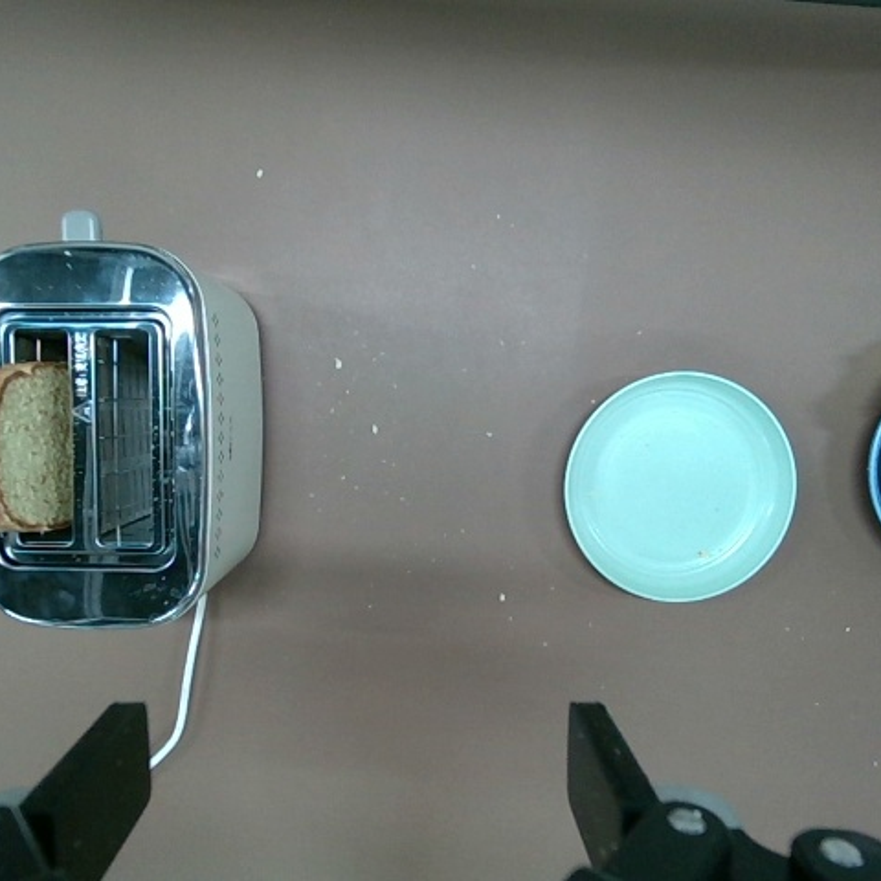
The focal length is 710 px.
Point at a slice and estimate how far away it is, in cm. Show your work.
Location: (19, 417)
Edges: (18, 364), (18, 531)
Size in pixels = 531 - 364 = 167 px
Real size ~ 10.1 cm
Distance from the camera = focal length * real size / size in pixels = 710 * 10.1 / 167 = 42.9 cm
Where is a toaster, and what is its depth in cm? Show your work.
Location: (156, 344)
Edges: (114, 243), (114, 626)
Size in pixels = 626 - 243 = 383 px
Real size ~ 24.4 cm
Distance from the camera = focal length * real size / size in pixels = 710 * 24.4 / 383 = 45.2 cm
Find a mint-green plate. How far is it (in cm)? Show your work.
Location: (680, 481)
Edges: (566, 487), (795, 487)
Size in pixels = 795 - 566 = 229 px
Real size ~ 19.8 cm
Distance from the camera = focal length * real size / size in pixels = 710 * 19.8 / 229 = 61.4 cm
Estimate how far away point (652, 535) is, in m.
0.625
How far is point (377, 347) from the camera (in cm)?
62.5
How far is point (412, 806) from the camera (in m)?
0.654
